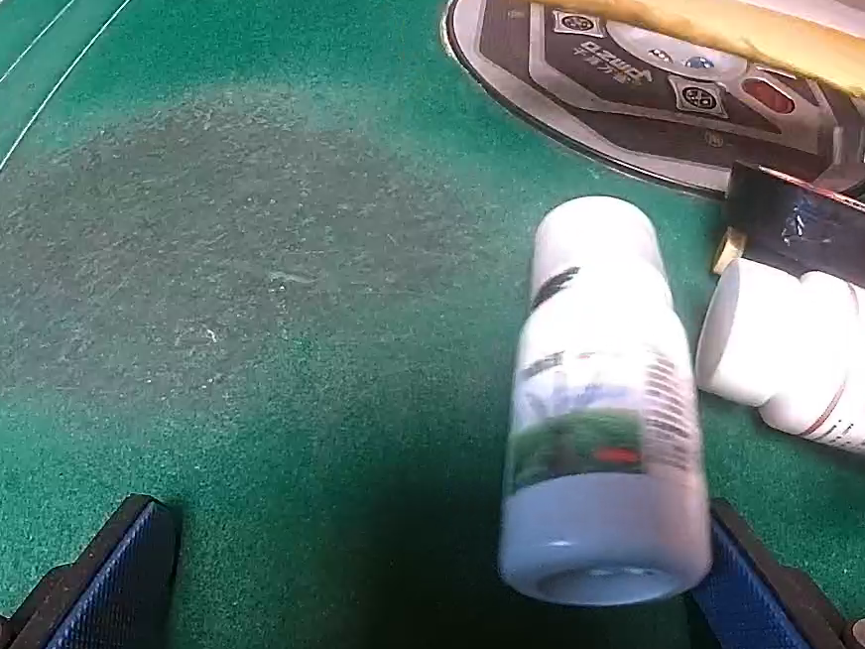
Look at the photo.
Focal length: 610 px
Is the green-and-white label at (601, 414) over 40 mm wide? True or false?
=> False.
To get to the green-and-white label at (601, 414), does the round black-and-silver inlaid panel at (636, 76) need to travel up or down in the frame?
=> down
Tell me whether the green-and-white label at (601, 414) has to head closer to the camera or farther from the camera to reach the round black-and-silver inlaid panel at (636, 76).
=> farther
